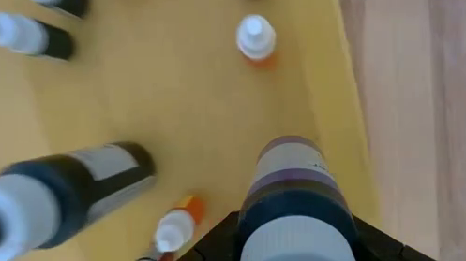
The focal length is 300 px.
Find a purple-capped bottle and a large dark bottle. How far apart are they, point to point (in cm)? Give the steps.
Purple-capped bottle: at (296, 226), depth ≈ 6.8 cm
Large dark bottle: at (57, 195), depth ≈ 9.9 cm
Offset in the image plane ≈ 7.4 cm
Depth offset = 9.9 − 6.8 = 3.1 cm
Distance = √(offset in the image plane² + depth offset²) = √(7.4² + 3.1²) = 8.0 cm
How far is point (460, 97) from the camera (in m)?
0.165
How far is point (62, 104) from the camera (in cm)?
18.0
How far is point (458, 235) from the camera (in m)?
0.180
